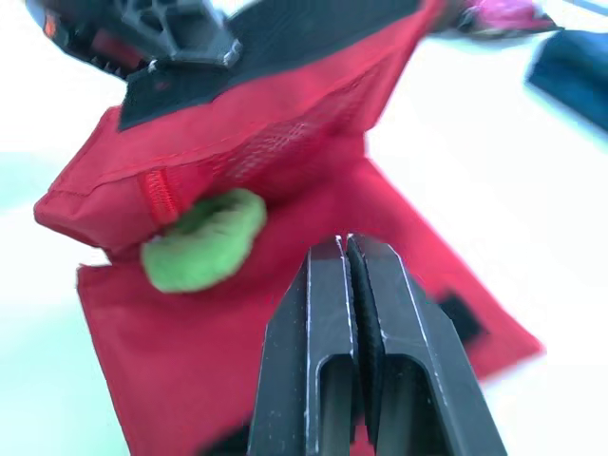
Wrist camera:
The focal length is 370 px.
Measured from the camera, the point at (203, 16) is 13.8 cm away.
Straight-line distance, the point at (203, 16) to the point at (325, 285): 12.1 cm.
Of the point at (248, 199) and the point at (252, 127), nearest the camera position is the point at (252, 127).
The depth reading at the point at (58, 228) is 16.1 cm.
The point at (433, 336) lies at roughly 6.1 cm from the camera.
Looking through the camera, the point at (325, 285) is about 6.9 cm away.
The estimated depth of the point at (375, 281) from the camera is 6.9 cm.
